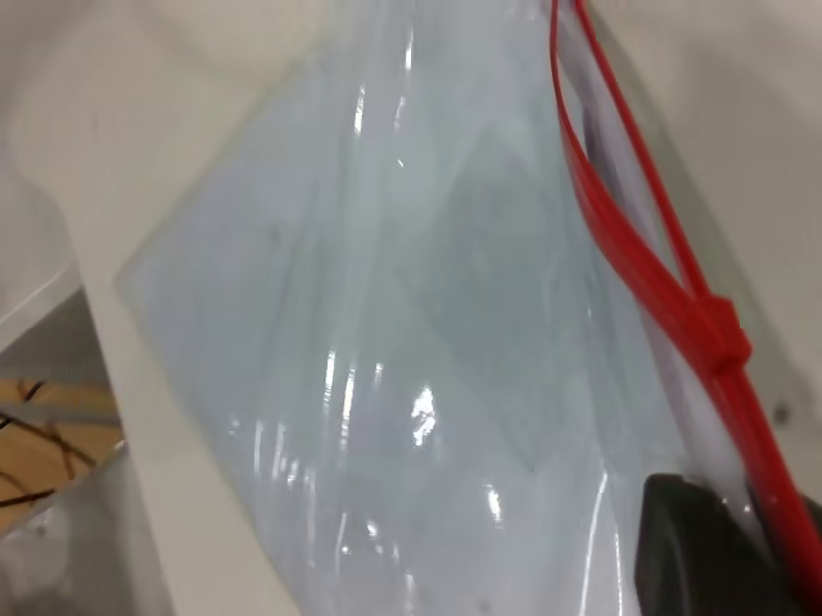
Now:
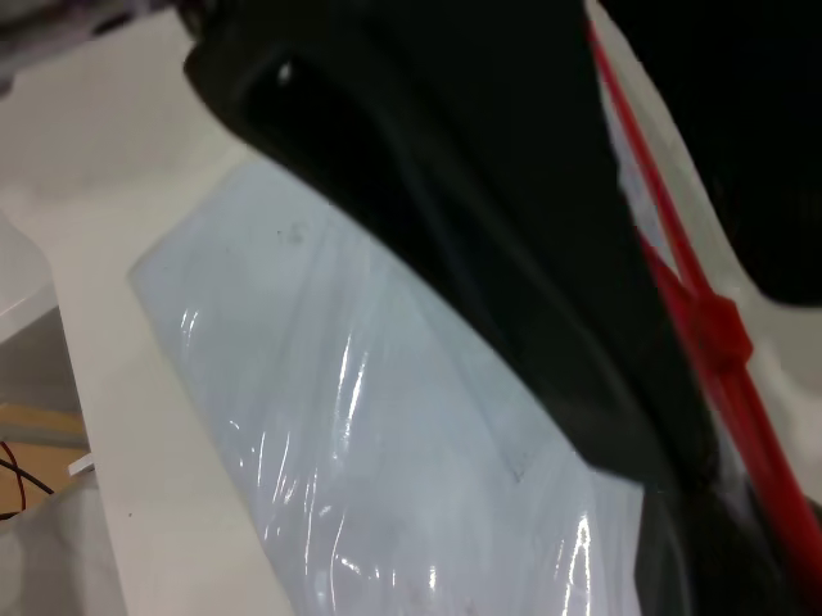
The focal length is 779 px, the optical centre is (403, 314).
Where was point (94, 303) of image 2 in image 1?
[105, 255]
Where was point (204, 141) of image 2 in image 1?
[203, 80]
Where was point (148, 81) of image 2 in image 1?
[143, 25]
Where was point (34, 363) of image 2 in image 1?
[71, 343]
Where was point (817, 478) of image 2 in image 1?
out of view
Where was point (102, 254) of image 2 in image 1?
[109, 206]
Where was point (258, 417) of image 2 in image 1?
[274, 355]
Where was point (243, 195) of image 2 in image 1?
[245, 131]
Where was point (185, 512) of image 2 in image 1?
[207, 456]
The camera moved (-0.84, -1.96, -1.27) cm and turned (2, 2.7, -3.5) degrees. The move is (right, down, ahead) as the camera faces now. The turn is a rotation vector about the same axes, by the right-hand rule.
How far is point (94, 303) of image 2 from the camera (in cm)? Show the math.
In image 1: (105, 255)
Lens distortion: small
With the camera's turn undone = (105, 255) rotated by (-2, -2.7, 3.5) degrees = (66, 262)
Shift in y = 262 − 303 = -41 px
Pixels from centre = 262 − 314 = -52 px
Depth = (focal length × move down − pixels from centre × move ahead) ÷ shift = (779 × (-1.96) − (-52) × (-1.27)) ÷ (-41) = (-1526.84 − 66.04) ÷ (-41) = -1592.88 ÷ (-41) = 38.9 cm
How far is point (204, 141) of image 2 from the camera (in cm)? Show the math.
In image 1: (203, 80)
Lens distortion: small
With the camera's turn undone = (203, 80) rotated by (-2, -2.7, 3.5) degrees = (180, 94)
Shift in y = 94 − 141 = -47 px
Pixels from centre = 94 − 314 = -220 px
Depth = (focal length × move down − pixels from centre × move ahead) ÷ shift = (779 × (-1.96) − (-220) × (-1.27)) ÷ (-47) = (-1526.84 − 279.4) ÷ (-47) = -1806.24 ÷ (-47) = 38.4 cm
